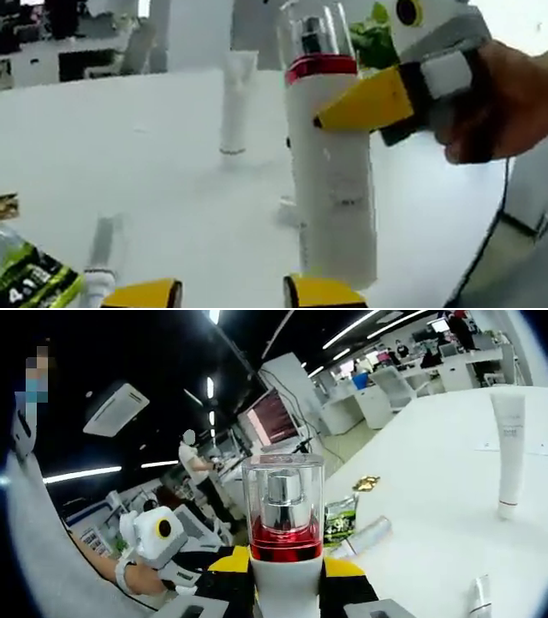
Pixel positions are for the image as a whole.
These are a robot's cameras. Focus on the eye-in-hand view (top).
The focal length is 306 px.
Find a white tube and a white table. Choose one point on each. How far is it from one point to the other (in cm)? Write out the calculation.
White tube: pixel (237, 101), depth ≈ 43.8 cm
White table: pixel (58, 155), depth ≈ 46.9 cm
Offset in the image plane ≈ 32.3 cm
Depth offset = 46.9 - 43.8 = 3.1 cm
Distance = √(offset in the image plane² + depth offset²) = √(32.3² + 3.1²) = 32.4 cm
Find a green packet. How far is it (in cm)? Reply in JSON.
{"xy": [8, 283], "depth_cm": 20.5}
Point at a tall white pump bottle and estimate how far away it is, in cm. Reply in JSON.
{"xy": [333, 180], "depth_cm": 14.4}
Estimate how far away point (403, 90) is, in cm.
13.3
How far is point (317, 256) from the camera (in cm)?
14.5
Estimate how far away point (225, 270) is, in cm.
28.7
